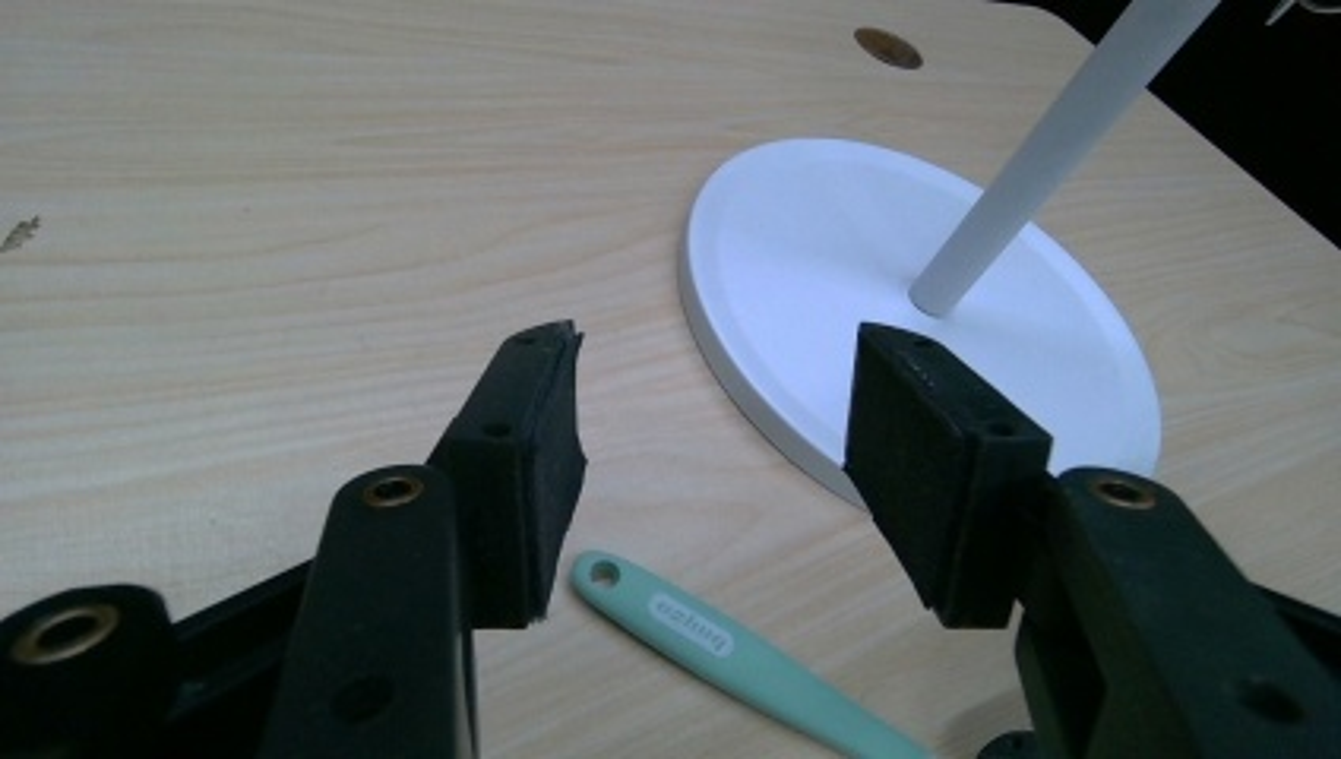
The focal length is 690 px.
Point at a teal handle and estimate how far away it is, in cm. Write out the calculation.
Pixel: (706, 640)
Edge pixels: (730, 692), (762, 641)
Apparent span = sqrt((762 - 730)**2 + (692 - 641)**2) = 60 px
True span ~ 1.5 cm
Distance = focal length * true span / apparent span = 690 * 1.5 / 60 = 17.2 cm
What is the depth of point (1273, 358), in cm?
35.3
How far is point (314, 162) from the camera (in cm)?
25.2
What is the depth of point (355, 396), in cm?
20.1
